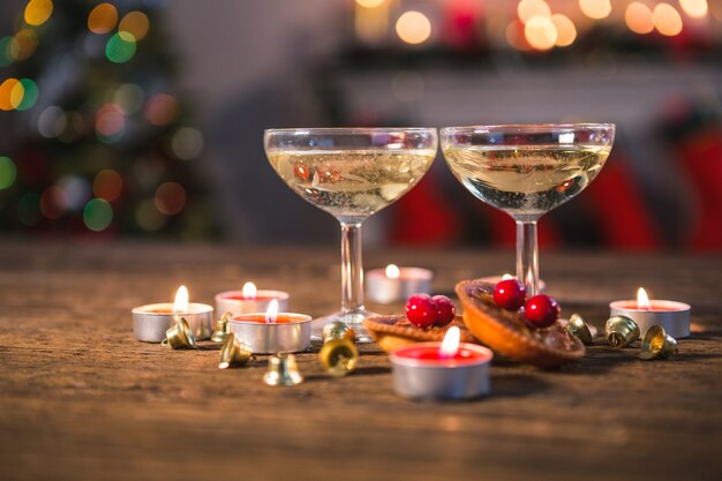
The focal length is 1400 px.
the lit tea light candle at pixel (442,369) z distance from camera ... 57 cm
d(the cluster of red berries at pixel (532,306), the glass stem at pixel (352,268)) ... 16 cm
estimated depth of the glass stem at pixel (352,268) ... 76 cm
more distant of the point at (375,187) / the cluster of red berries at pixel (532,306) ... the point at (375,187)
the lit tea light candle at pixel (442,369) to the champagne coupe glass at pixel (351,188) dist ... 19 cm
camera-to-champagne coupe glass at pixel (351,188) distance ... 73 cm
